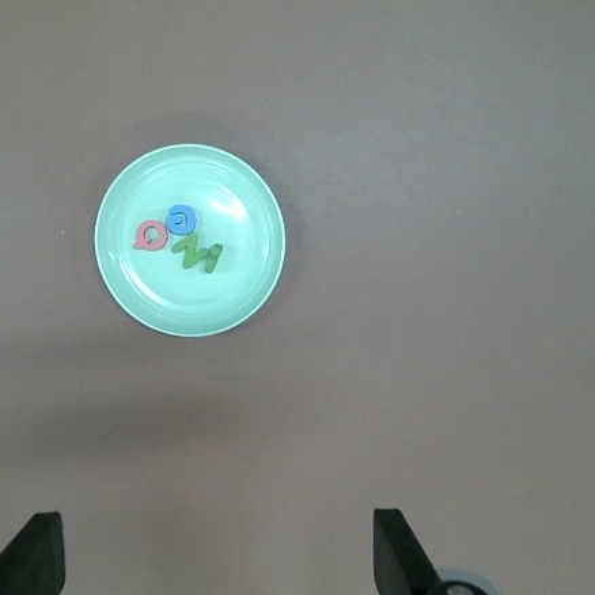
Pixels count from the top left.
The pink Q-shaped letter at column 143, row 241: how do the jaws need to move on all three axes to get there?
Left by 10.3 cm, up by 10.6 cm and forward by 41.5 cm
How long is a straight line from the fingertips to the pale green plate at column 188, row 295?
42.6 cm
